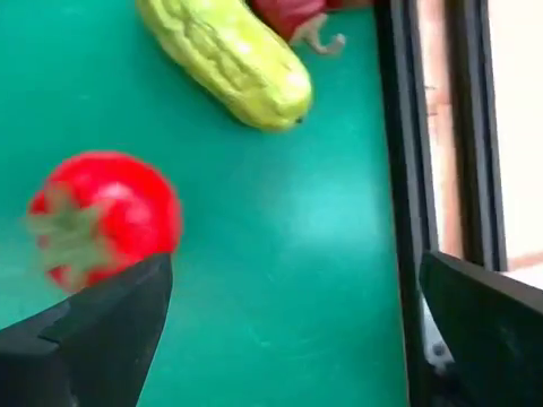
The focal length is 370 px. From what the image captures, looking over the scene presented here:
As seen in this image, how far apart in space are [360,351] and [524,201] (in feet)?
0.535

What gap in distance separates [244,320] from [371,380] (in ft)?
0.342

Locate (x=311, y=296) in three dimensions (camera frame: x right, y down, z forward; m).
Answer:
(0.027, 0.063, 0.247)

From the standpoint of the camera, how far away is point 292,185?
24.1 centimetres

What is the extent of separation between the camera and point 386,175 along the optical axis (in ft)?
0.842

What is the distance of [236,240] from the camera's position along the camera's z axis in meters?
0.234

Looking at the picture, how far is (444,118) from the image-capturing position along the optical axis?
25.9 cm

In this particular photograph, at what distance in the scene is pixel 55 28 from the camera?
0.204 m

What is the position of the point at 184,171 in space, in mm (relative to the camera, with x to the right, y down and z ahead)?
(-53, -20, 225)

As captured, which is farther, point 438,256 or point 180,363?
point 180,363

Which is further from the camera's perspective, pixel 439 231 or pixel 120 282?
pixel 439 231

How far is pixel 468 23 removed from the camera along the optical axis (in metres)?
0.249

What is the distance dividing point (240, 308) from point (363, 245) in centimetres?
9.4

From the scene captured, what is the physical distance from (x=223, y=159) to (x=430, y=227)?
14.6cm

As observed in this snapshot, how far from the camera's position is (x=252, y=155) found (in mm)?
234

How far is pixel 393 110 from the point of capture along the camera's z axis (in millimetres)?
247

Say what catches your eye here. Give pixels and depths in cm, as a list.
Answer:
- bumpy green veggie (224, 51): 18.5 cm
- red tomato (105, 218): 15.7 cm

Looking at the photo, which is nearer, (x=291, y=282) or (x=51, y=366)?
(x=51, y=366)
